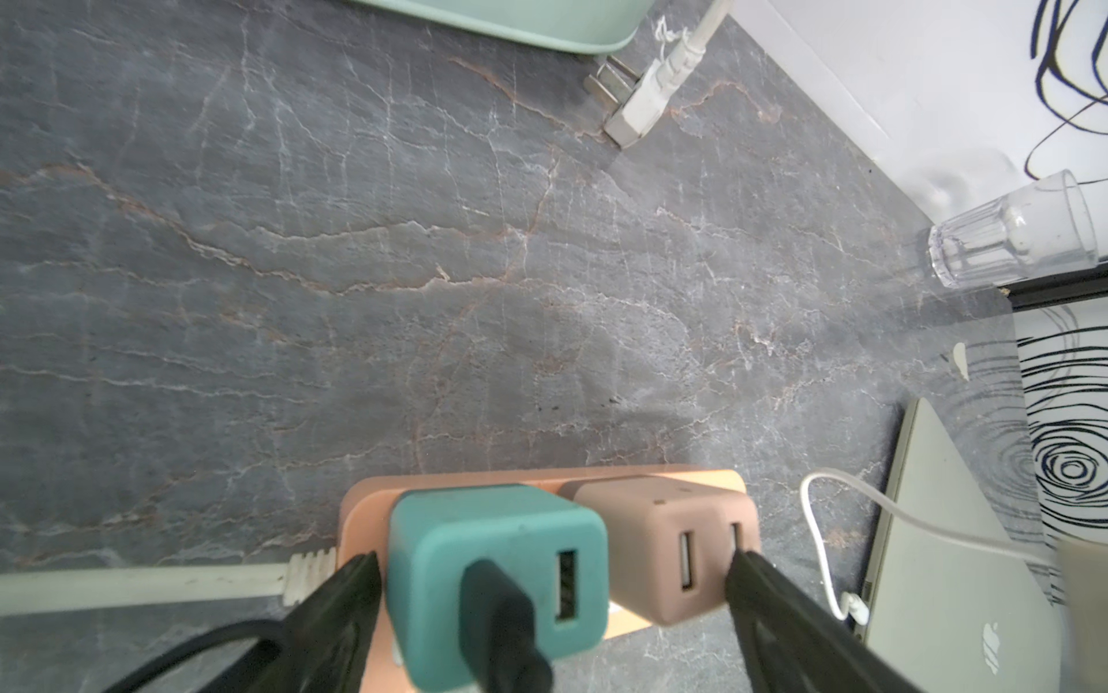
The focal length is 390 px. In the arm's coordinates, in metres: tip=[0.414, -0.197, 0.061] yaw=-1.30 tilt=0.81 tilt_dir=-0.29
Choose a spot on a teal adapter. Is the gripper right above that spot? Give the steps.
Teal adapter: at (443, 540)
Going straight down, the gripper lands at: (550, 569)
Offset right in the image ~ -0.030 m
Offset up in the image ~ 0.012 m
Image right, in the arm's axes = (cos(yaw), sin(yaw)) = (cos(-1.30), sin(-1.30)) = (0.267, -0.964)
Image up, in the arm's axes = (-sin(yaw), cos(yaw)) = (0.964, 0.267)
Move = offset right * image right + offset up * image up = -0.030 * (0.267, -0.964) + 0.012 * (0.964, 0.267) = (0.004, 0.032) m
Goal = tip + move = (0.414, -0.197) + (0.004, 0.032) = (0.418, -0.165) m
Length of the move = sqrt(0.004**2 + 0.032**2) = 0.032 m
Lined up (within 0.02 m)? 0.032 >= 0.02, so no
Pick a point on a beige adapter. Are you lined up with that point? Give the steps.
Beige adapter: at (653, 540)
Going straight down, the gripper lands at: (550, 569)
Offset right in the image ~ 0.018 m
Offset up in the image ~ 0.008 m
Image right, in the arm's axes = (cos(yaw), sin(yaw)) = (cos(-1.30), sin(-1.30)) = (0.267, -0.964)
Image up, in the arm's axes = (-sin(yaw), cos(yaw)) = (0.964, 0.267)
Move = offset right * image right + offset up * image up = 0.018 * (0.267, -0.964) + 0.008 * (0.964, 0.267) = (0.013, -0.015) m
Goal = tip + move = (0.414, -0.197) + (0.013, -0.015) = (0.427, -0.212) m
Length of the move = sqrt(0.013**2 + (-0.015)**2) = 0.01985 m
Lined up (within 0.02 m)? 0.01985 < 0.02, so yes
